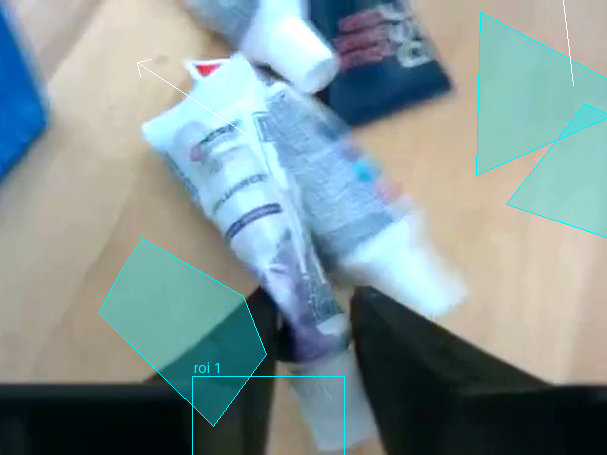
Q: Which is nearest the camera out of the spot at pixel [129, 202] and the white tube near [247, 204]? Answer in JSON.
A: {"estimate": "white tube near [247, 204]"}
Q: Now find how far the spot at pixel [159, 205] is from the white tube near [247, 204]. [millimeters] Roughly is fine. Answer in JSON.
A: {"estimate_mm": 44}
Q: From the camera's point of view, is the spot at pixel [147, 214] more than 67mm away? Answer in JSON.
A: {"estimate": true}
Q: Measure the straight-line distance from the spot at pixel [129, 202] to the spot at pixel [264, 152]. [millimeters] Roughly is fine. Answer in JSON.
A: {"estimate_mm": 51}
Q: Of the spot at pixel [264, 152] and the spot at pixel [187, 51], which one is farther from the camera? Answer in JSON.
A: {"estimate": "spot at pixel [187, 51]"}
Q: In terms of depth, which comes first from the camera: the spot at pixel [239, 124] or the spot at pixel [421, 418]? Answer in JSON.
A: {"estimate": "spot at pixel [421, 418]"}
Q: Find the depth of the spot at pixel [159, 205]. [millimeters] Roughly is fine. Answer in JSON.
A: {"estimate_mm": 126}
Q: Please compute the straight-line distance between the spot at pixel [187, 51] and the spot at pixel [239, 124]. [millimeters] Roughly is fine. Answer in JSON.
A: {"estimate_mm": 61}
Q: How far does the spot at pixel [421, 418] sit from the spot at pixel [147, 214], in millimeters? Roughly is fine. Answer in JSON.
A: {"estimate_mm": 96}
